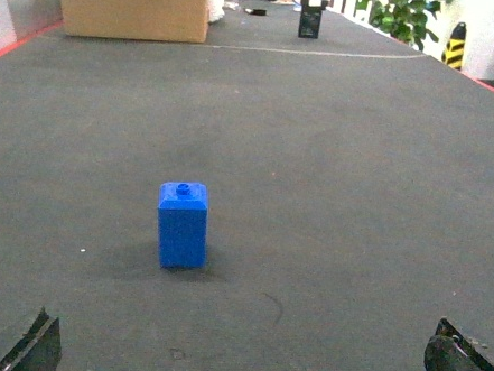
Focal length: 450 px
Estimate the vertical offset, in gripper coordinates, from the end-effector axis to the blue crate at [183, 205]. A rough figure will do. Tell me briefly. Move 14 centimeters down.
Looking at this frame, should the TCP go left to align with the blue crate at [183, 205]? yes
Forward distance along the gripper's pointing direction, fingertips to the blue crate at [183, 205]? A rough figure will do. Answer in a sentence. To be level with the blue crate at [183, 205], the gripper must still advance 29 centimeters.
